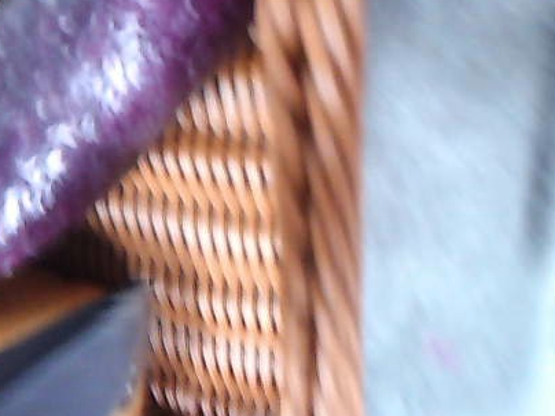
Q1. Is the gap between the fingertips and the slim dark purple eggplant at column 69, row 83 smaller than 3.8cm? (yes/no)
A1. no

